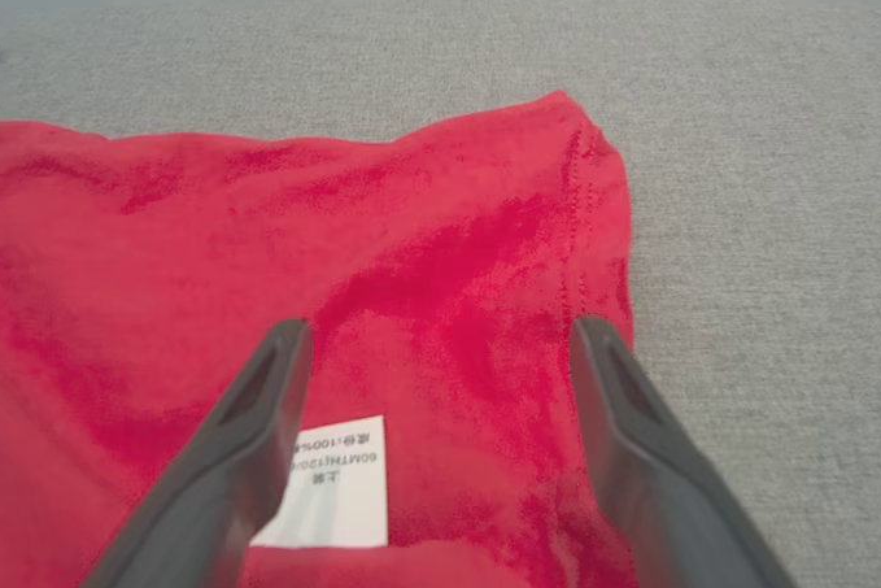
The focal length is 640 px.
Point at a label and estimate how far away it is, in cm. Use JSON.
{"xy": [334, 500], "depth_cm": 12.9}
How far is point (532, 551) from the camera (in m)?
0.123
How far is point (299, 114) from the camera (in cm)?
23.8
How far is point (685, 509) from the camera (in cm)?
6.9
